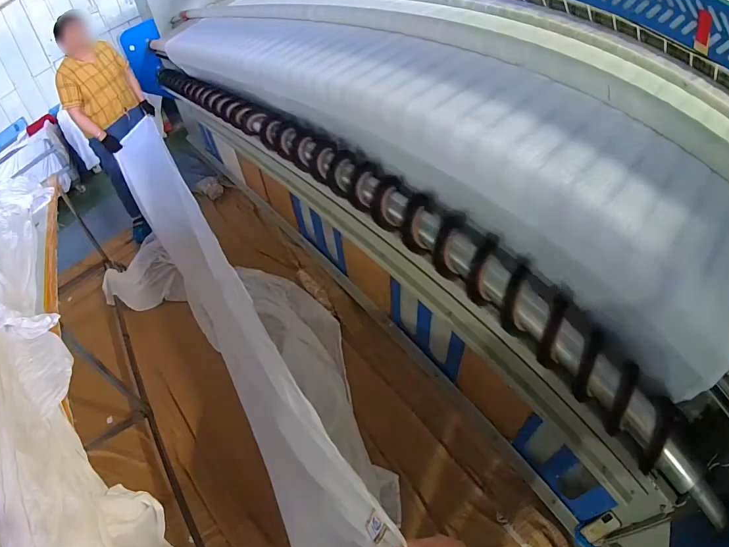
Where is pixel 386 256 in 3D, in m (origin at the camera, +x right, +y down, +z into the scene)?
(0.079, -0.062, 1.491)

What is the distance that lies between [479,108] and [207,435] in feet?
4.996

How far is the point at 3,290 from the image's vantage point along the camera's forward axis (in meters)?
0.854

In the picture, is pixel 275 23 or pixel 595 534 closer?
pixel 595 534

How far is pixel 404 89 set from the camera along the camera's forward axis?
0.819m

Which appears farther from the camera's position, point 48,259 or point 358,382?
point 358,382

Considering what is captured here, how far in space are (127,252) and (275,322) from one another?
1.316 metres

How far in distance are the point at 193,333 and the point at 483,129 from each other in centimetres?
177.9

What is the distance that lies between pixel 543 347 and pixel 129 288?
7.342 ft

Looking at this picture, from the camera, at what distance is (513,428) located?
4.125 feet

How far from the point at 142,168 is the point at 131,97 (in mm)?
490

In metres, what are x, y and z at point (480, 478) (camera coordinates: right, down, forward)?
(0.464, 0.743, 1.332)

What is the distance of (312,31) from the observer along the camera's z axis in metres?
1.217

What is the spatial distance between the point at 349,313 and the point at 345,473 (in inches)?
47.75

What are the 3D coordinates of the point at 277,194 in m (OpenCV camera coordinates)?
(-0.462, -0.438, 2.149)

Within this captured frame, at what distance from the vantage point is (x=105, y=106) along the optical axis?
1.925m

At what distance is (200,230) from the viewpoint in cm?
188.2

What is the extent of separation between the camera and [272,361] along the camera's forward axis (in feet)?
3.972

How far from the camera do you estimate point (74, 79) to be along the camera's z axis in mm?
1690

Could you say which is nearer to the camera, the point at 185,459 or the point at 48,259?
the point at 48,259

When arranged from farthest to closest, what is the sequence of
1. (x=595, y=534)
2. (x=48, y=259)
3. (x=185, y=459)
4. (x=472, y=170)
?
1. (x=185, y=459)
2. (x=48, y=259)
3. (x=595, y=534)
4. (x=472, y=170)

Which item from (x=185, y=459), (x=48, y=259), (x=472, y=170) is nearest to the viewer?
(x=472, y=170)

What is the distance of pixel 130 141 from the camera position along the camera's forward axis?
211.3 centimetres
